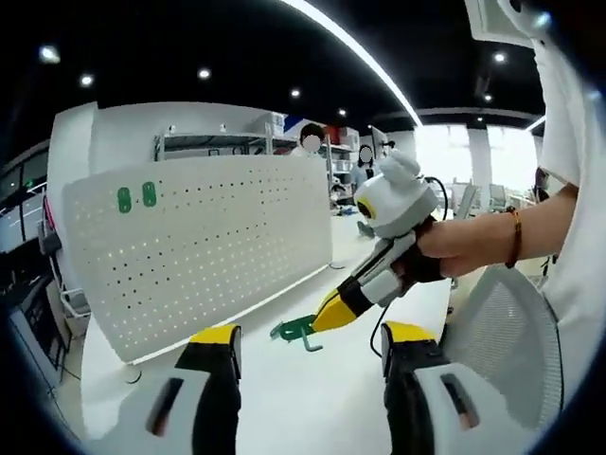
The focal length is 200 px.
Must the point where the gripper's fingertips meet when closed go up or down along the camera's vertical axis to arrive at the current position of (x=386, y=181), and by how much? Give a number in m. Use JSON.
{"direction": "up", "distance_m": 0.099}

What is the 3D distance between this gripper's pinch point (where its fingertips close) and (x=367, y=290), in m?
0.066

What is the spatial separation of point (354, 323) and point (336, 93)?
4.362 m

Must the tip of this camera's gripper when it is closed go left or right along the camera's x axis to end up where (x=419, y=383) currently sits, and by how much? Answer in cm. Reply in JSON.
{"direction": "right", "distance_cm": 4.1}

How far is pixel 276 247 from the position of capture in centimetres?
51.5

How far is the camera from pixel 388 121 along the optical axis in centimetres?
481.0

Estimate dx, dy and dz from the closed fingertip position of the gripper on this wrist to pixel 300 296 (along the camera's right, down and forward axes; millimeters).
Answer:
(-18, 123, 400)

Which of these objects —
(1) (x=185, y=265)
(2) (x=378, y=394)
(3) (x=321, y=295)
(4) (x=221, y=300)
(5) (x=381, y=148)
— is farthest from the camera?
(5) (x=381, y=148)

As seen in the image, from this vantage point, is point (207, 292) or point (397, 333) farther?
point (207, 292)

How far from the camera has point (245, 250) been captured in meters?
0.446

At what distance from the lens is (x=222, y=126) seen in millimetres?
2089

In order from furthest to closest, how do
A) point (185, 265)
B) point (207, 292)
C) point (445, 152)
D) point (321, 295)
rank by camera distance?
point (445, 152) → point (321, 295) → point (207, 292) → point (185, 265)

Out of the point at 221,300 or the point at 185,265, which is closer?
the point at 185,265

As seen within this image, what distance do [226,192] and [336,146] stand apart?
4.224 m

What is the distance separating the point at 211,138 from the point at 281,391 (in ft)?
8.703

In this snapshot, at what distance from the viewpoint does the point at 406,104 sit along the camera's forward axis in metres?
3.028

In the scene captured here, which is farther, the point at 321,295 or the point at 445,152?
the point at 445,152

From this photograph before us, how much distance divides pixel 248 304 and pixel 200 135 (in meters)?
2.225

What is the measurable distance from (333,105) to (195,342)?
4984 millimetres

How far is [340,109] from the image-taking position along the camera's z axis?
421.5 cm

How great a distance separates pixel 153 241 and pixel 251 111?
3.541 meters

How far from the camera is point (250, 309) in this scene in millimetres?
469

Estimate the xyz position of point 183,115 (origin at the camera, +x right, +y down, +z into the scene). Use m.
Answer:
(-1.807, -1.685, 2.107)

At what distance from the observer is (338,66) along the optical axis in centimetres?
243.5

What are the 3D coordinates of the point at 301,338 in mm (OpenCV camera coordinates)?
(-13, 211, 357)

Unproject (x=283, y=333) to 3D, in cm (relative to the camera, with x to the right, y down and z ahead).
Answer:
(-2.6, 10.6, 19.0)

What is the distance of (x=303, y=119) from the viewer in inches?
156.04
